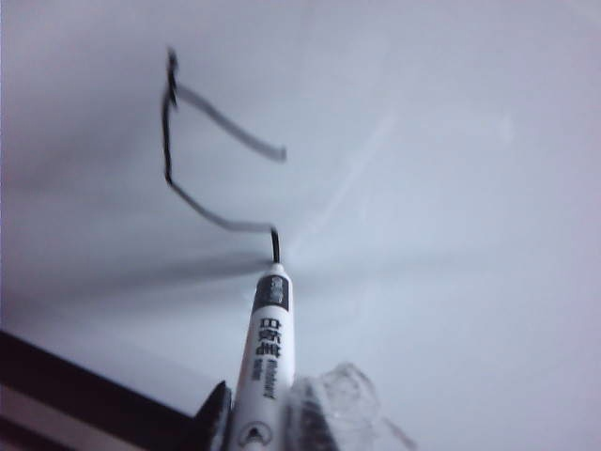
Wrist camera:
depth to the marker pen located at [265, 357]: 11.5 centimetres
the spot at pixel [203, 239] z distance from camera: 21.5 centimetres
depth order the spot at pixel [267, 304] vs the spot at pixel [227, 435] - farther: the spot at pixel [267, 304]
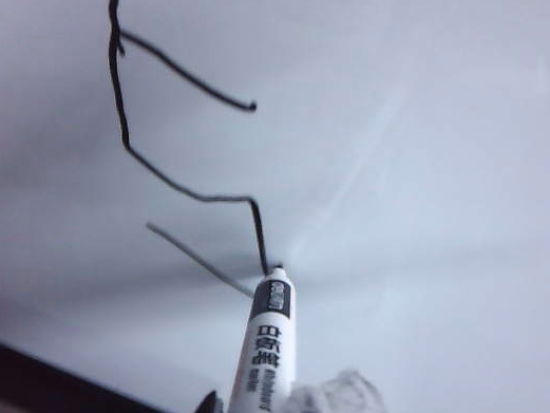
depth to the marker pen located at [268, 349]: 11.9 centimetres
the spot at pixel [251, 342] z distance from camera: 12.3 centimetres
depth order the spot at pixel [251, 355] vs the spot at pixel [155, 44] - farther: the spot at pixel [155, 44]
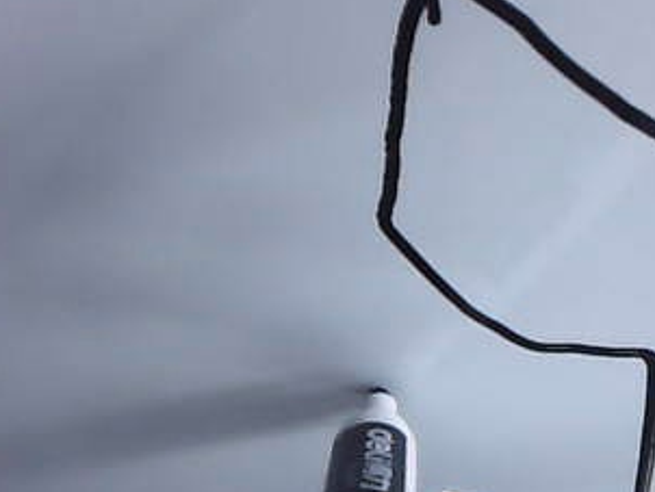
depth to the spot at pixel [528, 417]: 18.5 centimetres
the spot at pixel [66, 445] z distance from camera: 27.5 centimetres
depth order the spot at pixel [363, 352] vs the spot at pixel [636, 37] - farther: the spot at pixel [363, 352]
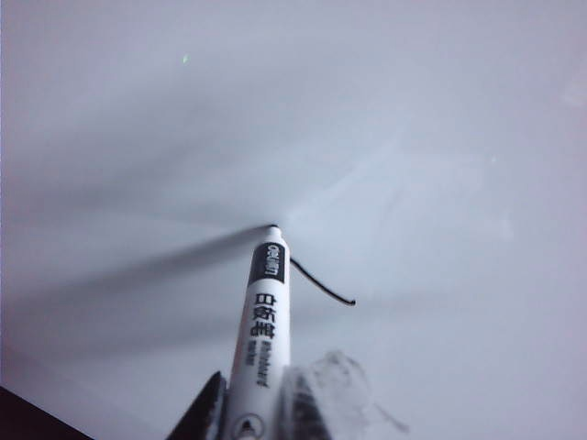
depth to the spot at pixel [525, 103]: 14.2 centimetres
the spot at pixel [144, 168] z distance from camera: 21.2 centimetres
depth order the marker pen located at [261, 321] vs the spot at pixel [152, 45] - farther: the spot at pixel [152, 45]
